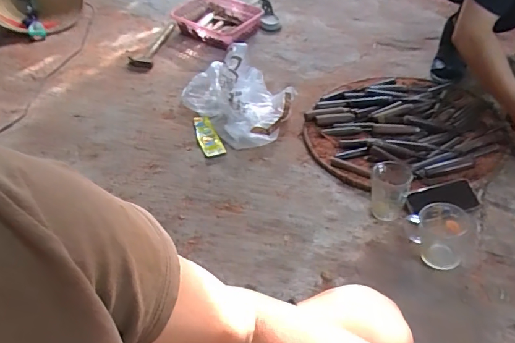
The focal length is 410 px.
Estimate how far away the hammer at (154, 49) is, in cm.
137.6
